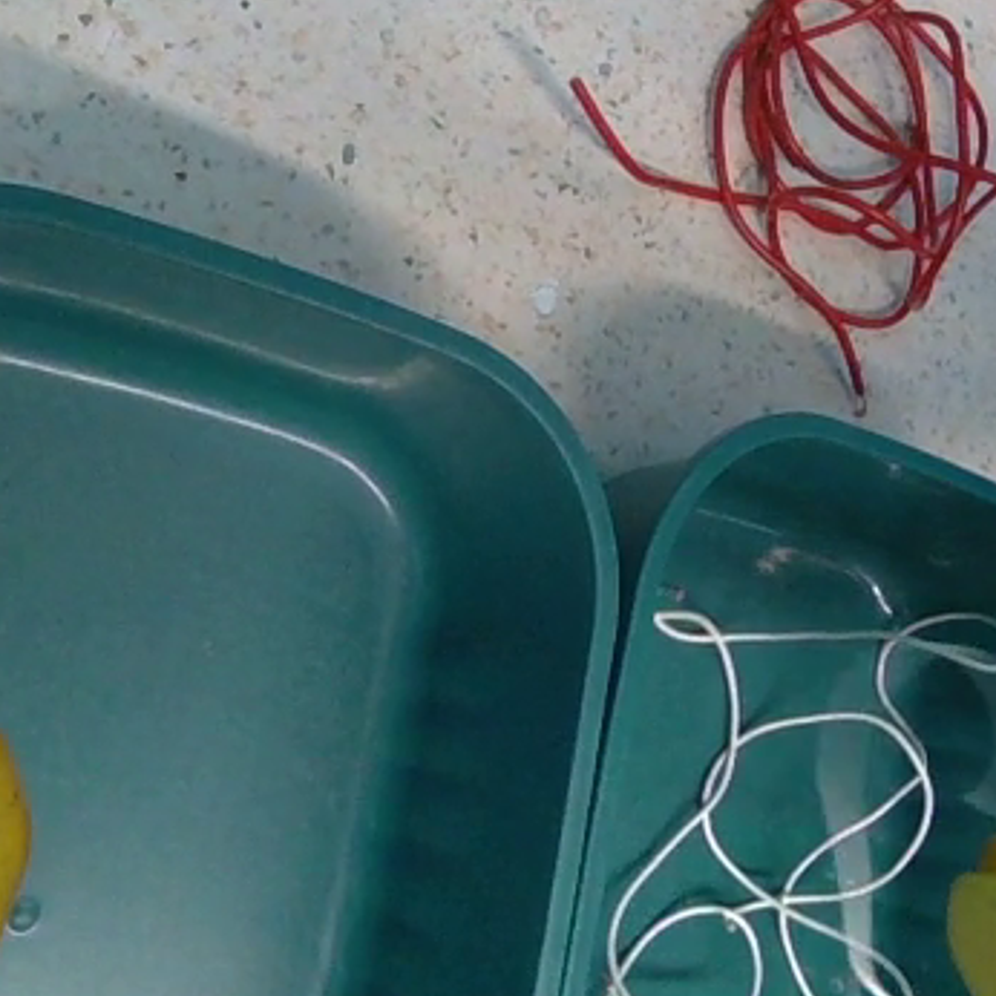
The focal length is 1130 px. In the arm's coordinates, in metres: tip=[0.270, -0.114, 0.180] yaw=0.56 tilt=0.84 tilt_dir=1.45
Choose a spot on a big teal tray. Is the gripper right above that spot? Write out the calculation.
Big teal tray: pixel (90, 482)
Spot straight below the gripper: (118, 652)
Gap right in the picture ≈ -0.008 m
Gap up in the picture ≈ 0.034 m
Picture right, in the arm's axes = (cos(yaw), sin(yaw)) = (cos(0.56), sin(0.56)) = (0.847, 0.531)
Picture up, in the arm's axes = (-sin(yaw), cos(yaw)) = (-0.531, 0.847)
Move = gap right × picture right + gap up × picture up = -0.008 × (0.847, 0.531) + 0.034 × (-0.531, 0.847) = (-0.025, 0.025) m
New position = tip + move = (0.270, -0.114) + (-0.025, 0.025) = (0.245, -0.089) m
Length of the move = √((-0.025)² + 0.025²) = 0.035 m
Lined up (within 0.02 m)? 0.035 ≥ 0.02, so no
